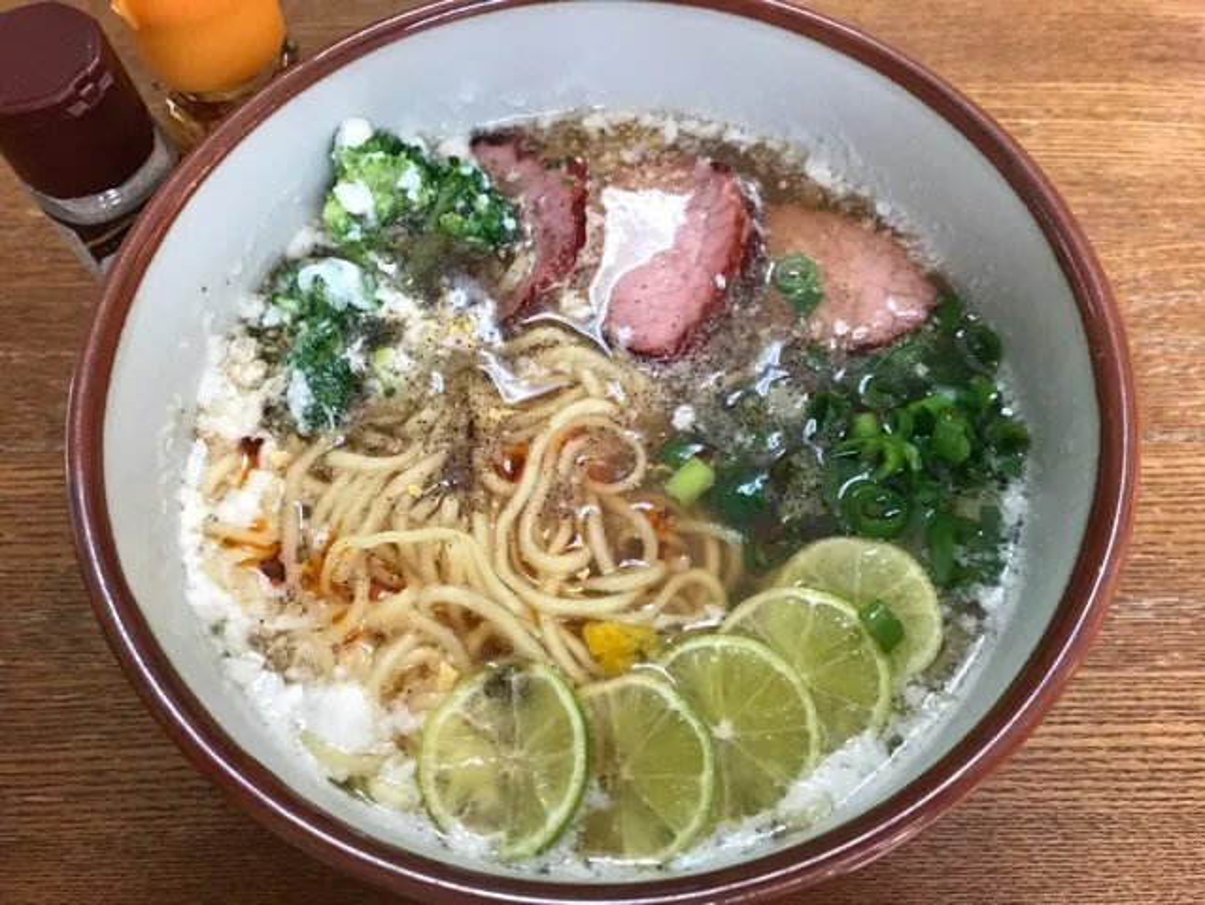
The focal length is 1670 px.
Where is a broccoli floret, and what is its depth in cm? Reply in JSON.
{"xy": [412, 195], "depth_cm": 36.3}
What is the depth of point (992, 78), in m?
0.39
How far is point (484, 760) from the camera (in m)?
0.31
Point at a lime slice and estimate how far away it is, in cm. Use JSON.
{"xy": [507, 758], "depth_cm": 30.9}
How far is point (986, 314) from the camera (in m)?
0.35
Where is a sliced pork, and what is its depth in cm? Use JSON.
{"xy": [684, 263], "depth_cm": 36.0}
